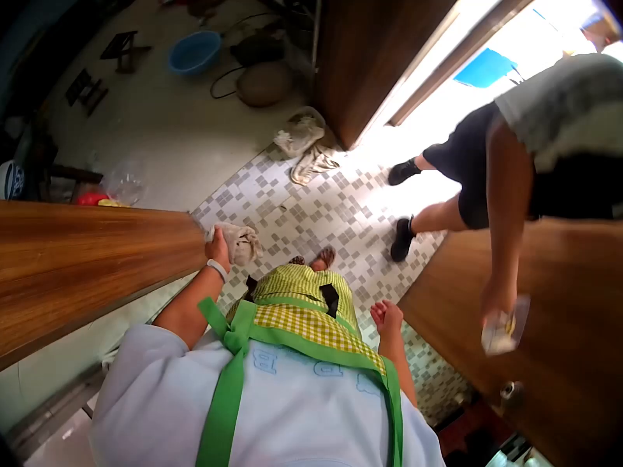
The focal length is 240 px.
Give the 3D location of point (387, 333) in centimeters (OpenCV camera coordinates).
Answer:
(19.0, 24.6, 53.7)

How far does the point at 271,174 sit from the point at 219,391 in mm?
1249

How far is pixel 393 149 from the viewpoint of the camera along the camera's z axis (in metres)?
1.337

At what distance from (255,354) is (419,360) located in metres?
1.686

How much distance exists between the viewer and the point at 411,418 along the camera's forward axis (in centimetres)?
20.7

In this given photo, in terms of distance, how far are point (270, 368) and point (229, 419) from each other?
73 millimetres

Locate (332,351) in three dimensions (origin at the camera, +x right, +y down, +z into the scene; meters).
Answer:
(0.024, 0.131, 0.244)

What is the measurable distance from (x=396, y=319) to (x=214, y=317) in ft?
1.488

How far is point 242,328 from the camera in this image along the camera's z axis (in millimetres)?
230

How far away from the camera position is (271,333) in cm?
24.1

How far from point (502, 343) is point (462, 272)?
0.704 m

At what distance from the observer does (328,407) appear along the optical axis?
0.183 metres

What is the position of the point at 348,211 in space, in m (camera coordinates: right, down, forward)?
(0.211, -0.124, 1.353)

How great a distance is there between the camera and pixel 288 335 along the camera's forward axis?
9.59 inches

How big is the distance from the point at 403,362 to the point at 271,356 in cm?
36.2

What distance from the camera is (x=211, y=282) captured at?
0.452m

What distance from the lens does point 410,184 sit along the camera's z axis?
4.327 feet

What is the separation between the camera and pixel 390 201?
1.364 m
